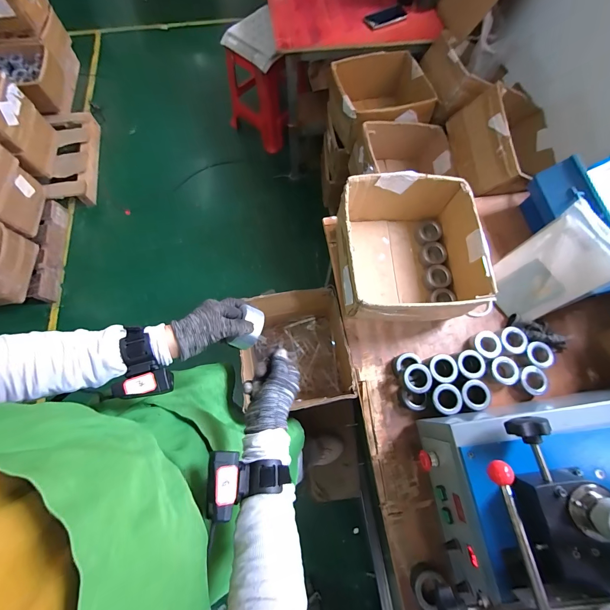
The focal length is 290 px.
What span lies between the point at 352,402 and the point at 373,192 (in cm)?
86.7

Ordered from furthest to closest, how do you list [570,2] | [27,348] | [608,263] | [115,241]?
[115,241], [570,2], [608,263], [27,348]

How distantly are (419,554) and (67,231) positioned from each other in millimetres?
1962

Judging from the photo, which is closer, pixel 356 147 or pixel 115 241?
pixel 356 147

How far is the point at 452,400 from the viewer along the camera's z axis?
668 millimetres

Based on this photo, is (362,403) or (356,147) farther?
(356,147)

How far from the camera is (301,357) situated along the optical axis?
3.288ft

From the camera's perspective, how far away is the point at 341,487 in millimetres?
1192

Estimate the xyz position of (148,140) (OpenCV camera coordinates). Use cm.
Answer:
(-92.4, -97.0, 170.1)

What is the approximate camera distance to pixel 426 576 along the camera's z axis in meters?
0.592

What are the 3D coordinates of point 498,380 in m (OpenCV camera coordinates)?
(0.487, 0.189, 0.726)

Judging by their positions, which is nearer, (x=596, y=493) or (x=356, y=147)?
(x=596, y=493)

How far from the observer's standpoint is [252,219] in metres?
1.679

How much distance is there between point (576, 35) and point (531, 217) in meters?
0.736

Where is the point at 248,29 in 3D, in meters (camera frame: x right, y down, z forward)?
(-0.269, -1.303, 1.362)

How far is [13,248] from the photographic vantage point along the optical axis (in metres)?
1.256

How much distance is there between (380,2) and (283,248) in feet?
3.604

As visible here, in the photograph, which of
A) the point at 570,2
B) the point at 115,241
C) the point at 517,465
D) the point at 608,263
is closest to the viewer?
the point at 517,465

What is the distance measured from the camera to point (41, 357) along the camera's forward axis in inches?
13.23

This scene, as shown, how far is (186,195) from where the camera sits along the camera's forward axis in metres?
1.678

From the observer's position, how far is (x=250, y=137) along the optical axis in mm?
1676

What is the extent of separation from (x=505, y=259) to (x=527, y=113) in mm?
652

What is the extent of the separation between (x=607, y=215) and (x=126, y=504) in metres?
1.016
